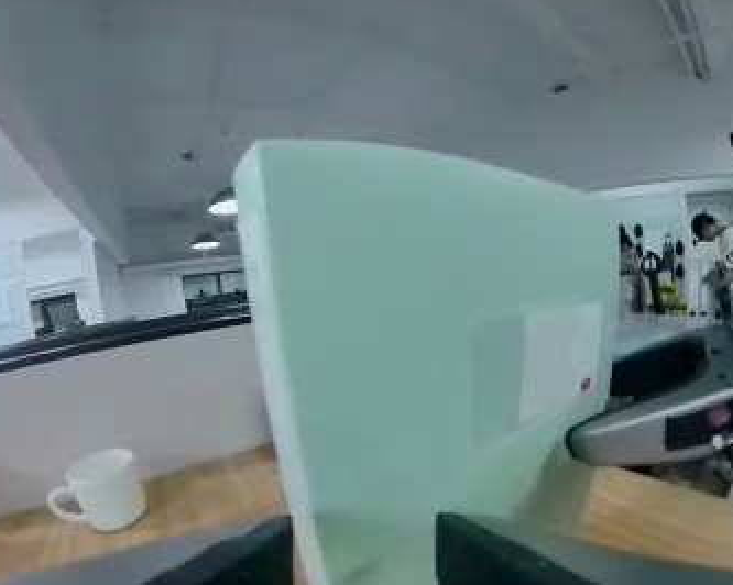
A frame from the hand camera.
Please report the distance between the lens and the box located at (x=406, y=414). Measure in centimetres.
about 10.3 centimetres
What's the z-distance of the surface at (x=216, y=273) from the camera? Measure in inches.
about 229.0 inches
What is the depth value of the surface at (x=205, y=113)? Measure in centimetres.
about 334.9 centimetres
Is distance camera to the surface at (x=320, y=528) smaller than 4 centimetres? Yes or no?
no
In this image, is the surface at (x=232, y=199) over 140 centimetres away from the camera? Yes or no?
yes
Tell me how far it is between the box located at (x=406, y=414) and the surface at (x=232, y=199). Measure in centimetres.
about 387.2 centimetres
